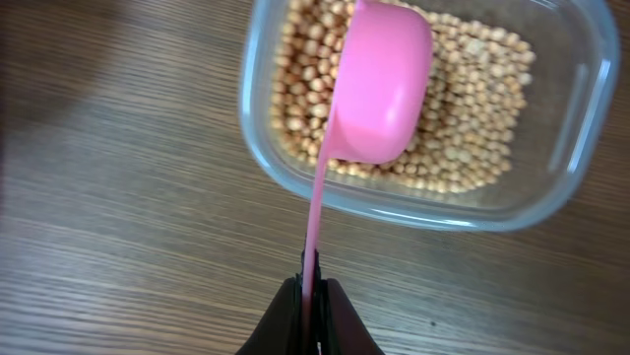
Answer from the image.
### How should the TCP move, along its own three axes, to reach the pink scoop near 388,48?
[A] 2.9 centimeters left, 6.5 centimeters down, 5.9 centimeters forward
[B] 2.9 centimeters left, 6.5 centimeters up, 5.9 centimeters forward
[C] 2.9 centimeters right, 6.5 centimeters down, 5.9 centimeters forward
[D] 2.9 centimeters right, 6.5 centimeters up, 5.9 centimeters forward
D

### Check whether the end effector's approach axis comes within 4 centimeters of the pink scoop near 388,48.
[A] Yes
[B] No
B

